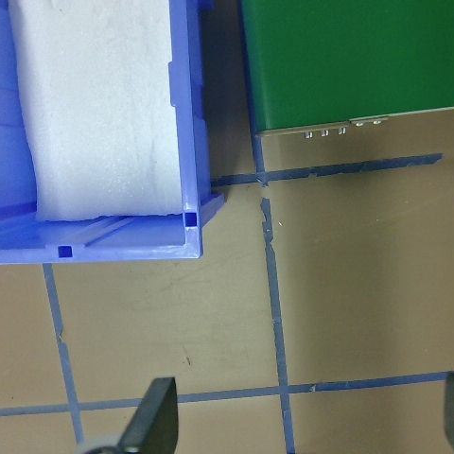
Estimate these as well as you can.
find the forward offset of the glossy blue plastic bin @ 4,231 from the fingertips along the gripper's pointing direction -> ~0.215 metres
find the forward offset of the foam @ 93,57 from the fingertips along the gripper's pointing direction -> ~0.254 metres
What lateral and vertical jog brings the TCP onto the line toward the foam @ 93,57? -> Left by 0.176 metres, up by 0.184 metres
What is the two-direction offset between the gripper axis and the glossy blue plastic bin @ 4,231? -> Left by 0.242 metres, up by 0.031 metres
